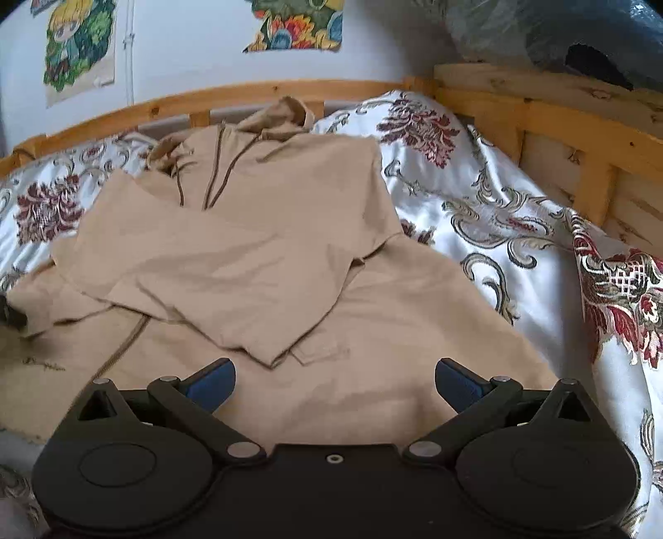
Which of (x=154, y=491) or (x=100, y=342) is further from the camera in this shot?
(x=100, y=342)

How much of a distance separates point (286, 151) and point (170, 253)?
24.4 centimetres

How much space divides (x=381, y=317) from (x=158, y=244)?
0.959 ft

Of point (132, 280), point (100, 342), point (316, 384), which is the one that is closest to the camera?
point (316, 384)

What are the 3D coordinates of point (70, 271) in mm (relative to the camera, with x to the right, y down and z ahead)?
(-344, -20, 292)

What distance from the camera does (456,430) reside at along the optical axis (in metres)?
0.062

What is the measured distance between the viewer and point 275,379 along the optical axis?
193 mm

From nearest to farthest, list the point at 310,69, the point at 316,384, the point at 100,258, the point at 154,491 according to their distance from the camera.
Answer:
the point at 154,491
the point at 316,384
the point at 100,258
the point at 310,69

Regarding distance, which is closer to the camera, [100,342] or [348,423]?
[348,423]

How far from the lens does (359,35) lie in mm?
567

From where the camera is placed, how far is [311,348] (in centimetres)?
21.3

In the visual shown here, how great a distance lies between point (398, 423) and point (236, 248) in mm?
253

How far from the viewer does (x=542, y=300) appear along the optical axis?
0.191m

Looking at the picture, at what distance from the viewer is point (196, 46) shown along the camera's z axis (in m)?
0.513

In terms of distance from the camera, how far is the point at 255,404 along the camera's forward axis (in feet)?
0.571

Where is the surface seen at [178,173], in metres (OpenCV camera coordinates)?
(-0.268, -0.192, 0.455)

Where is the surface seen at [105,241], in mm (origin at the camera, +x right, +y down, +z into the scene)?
(-328, -64, 349)

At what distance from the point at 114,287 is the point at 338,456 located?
30.5cm

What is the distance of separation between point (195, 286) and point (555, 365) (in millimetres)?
294

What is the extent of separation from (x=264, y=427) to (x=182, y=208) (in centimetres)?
36.0

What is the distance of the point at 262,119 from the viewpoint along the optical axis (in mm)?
497

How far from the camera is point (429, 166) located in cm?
42.1

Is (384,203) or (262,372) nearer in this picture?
(262,372)
